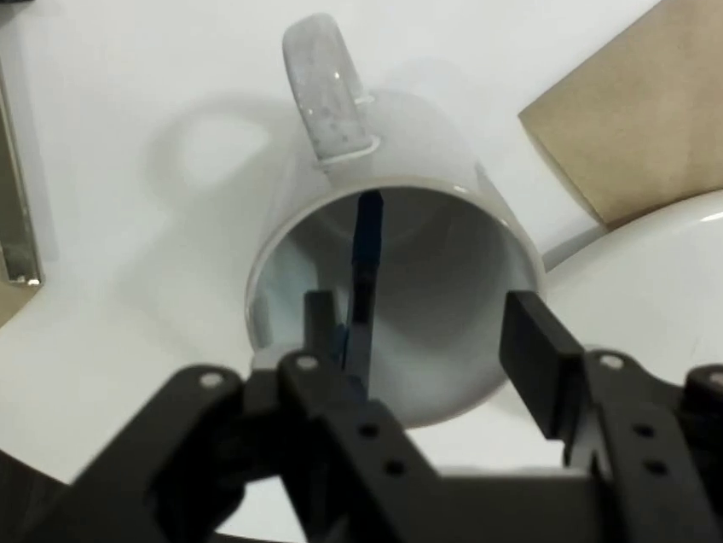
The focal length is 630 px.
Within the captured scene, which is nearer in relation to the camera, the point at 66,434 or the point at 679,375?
the point at 679,375

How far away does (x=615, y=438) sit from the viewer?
0.099 m

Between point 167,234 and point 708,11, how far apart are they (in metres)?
0.256

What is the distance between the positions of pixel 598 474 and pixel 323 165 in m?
0.115

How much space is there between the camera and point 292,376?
12.0 centimetres

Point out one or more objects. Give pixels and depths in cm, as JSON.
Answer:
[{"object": "pen", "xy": [365, 271], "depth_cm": 23.7}]

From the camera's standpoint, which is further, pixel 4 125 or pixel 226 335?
pixel 226 335

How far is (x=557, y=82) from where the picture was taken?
280 millimetres

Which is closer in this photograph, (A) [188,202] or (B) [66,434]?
(A) [188,202]

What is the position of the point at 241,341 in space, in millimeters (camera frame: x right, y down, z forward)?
(-66, 38, 340)

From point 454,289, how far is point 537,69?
10.5 cm

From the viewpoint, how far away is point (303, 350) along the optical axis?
129mm

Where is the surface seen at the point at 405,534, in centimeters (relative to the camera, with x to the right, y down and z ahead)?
(0.5, 3.1, 7.4)

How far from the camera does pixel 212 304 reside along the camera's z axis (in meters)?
0.328

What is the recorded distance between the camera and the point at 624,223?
312mm

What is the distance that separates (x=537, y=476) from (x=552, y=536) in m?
0.013

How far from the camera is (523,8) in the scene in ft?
0.866

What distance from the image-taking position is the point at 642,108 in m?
0.286
